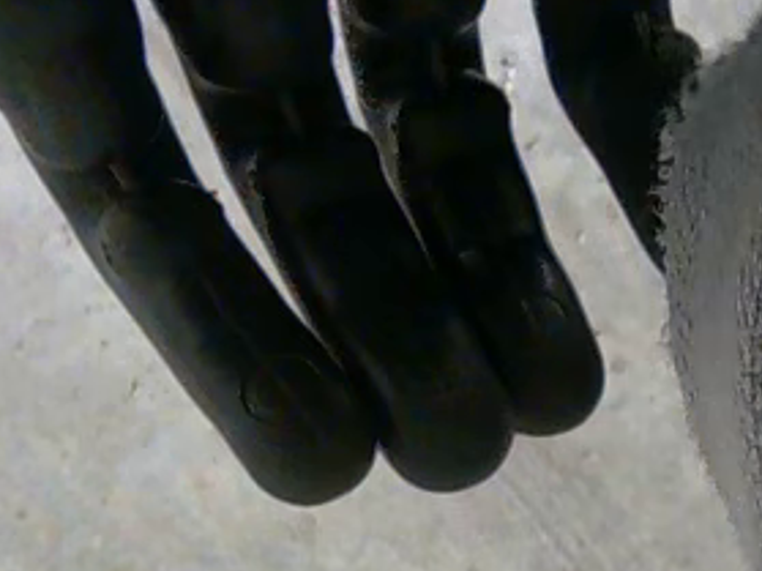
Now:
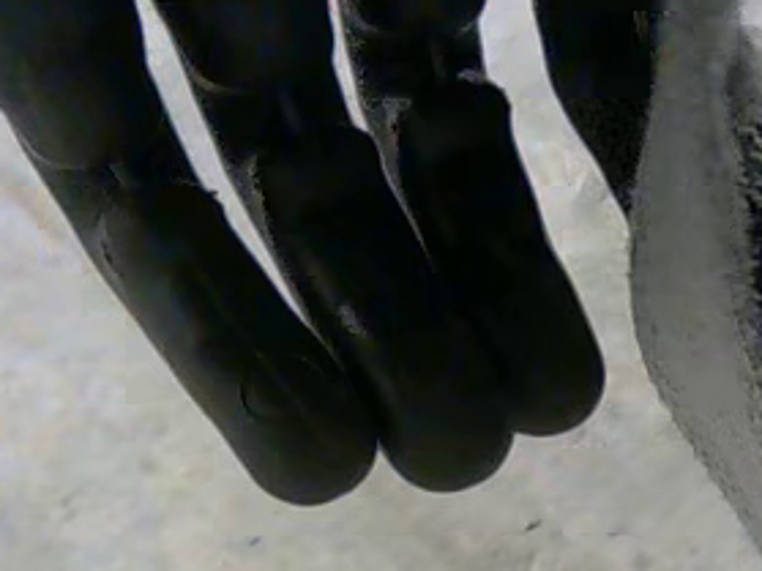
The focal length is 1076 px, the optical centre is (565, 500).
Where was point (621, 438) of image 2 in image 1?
[616, 242]
